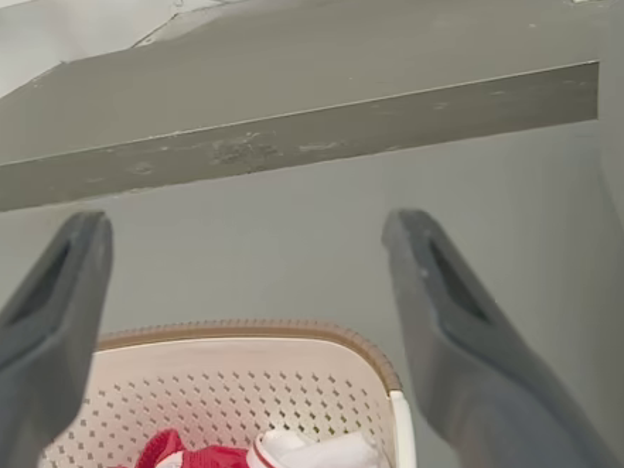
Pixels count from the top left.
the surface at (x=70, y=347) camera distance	85 mm
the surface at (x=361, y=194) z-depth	754 mm
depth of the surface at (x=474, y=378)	84 mm
